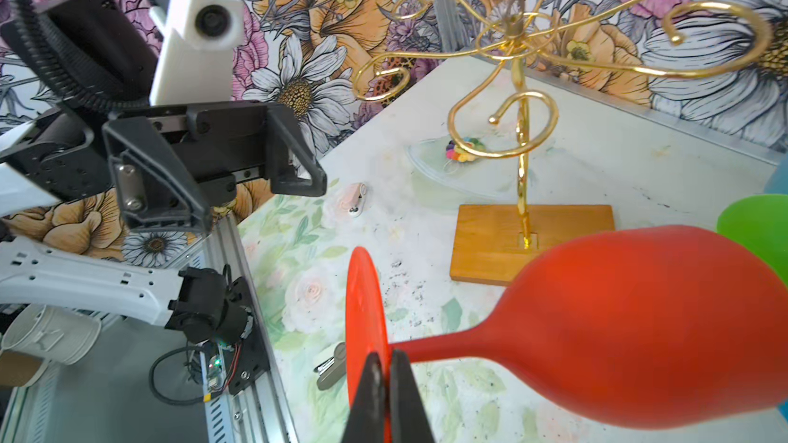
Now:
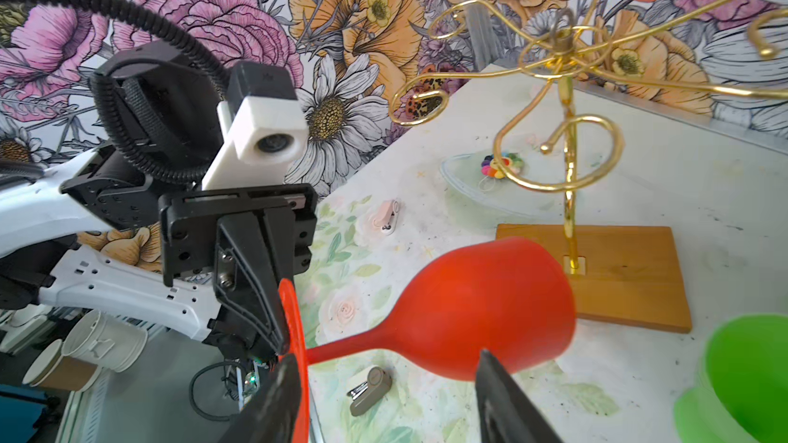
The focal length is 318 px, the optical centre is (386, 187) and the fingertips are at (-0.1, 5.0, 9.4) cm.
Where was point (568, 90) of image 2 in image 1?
[520, 72]
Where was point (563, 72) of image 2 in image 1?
[515, 54]
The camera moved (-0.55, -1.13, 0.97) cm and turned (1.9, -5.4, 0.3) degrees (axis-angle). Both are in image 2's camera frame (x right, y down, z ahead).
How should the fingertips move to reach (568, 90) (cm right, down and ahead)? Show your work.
Match in image 1: (520, 72)
Lens distortion: small
With the camera's turn undone = (520, 72) rotated by (-1.9, 5.4, -0.3) degrees = (554, 78)
Parallax in x = 554 − 568 = -14 px
Pixels from centre = 554 − 386 = 168 px
Depth = (focal length × move right − pixels from centre × move ahead) / parallax = (318 × (-0.55) − 168 × 0.97) / (-14) = (-174.9 − 162.96) / (-14) = -337.86 / (-14) = 24.1 cm
Right of the camera ≈ 13.8 cm
Down from the camera ≈ -7.0 cm
Offset = (right, down, depth) − fingertips = (13.8, -7.0, 24.1) − (-0.1, 5.0, 9.4) = (13.9, -12.0, 14.7) cm
Between the fingers? no
